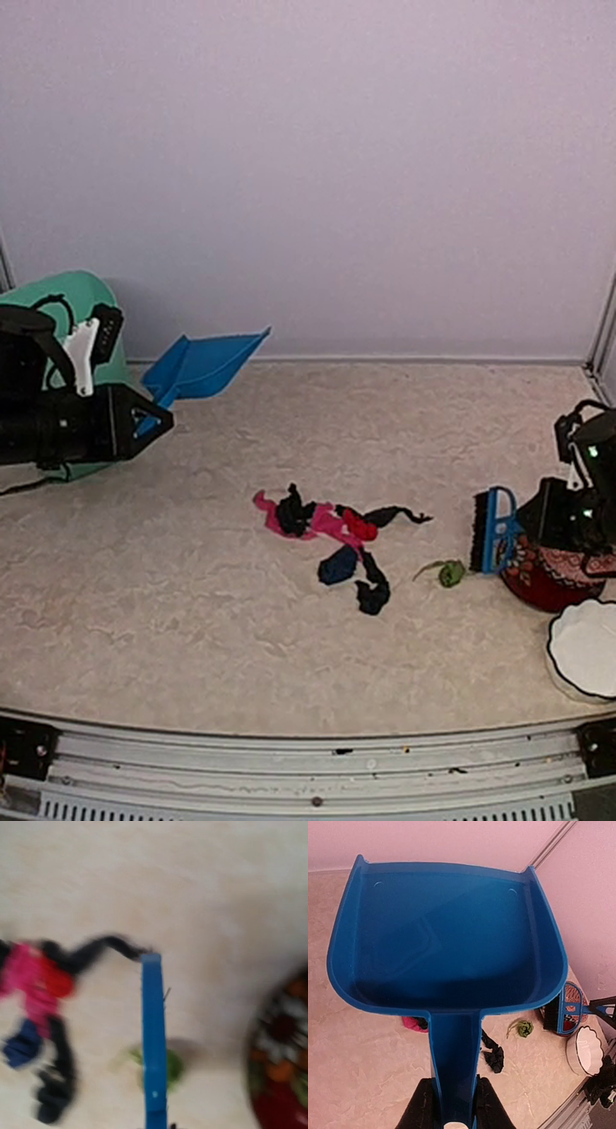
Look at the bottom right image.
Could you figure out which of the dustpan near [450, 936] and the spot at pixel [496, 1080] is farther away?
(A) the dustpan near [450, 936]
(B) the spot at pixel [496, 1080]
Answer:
B
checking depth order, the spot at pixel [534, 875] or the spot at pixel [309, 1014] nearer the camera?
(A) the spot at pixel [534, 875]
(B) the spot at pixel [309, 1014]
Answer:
A
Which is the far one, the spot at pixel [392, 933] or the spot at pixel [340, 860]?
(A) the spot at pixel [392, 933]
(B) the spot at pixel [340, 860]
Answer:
B
